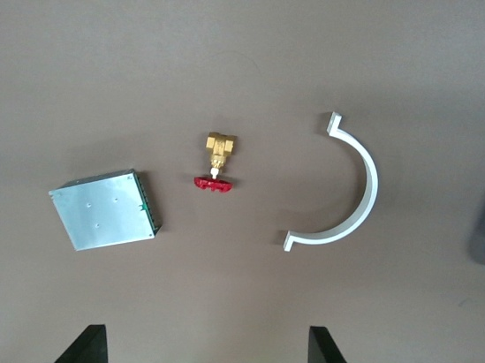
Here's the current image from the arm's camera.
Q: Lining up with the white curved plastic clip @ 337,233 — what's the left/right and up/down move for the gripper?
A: Move 6.3 inches right and 0.4 inches up.
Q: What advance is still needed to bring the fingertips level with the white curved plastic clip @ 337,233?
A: 12.4 inches or so.
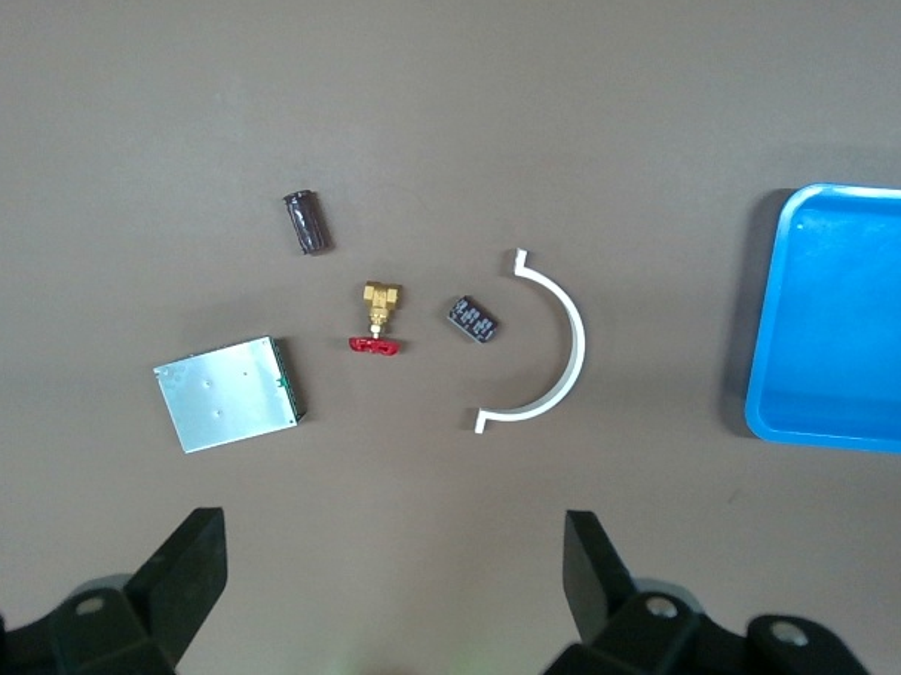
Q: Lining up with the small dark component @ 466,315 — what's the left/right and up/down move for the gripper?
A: Move 1.8 inches right and 1.4 inches up.
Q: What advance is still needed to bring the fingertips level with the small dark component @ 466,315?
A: 16.9 inches or so.
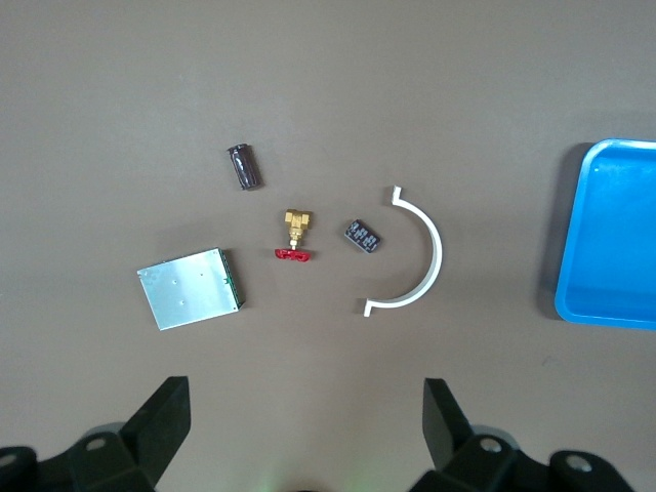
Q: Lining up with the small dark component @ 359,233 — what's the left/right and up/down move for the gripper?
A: Move 2.0 inches right and 2.0 inches up.
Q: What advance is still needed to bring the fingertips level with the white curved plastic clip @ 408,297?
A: 16.7 inches or so.
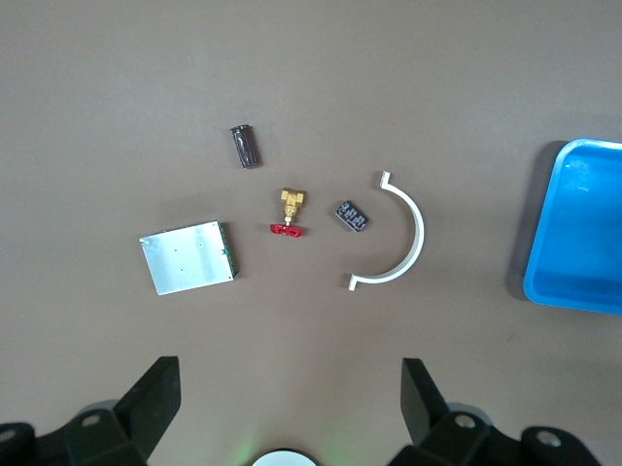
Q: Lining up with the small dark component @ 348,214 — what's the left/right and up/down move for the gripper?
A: Move 2.5 inches right and 2.4 inches up.
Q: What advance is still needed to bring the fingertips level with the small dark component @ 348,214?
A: 17.0 inches or so.
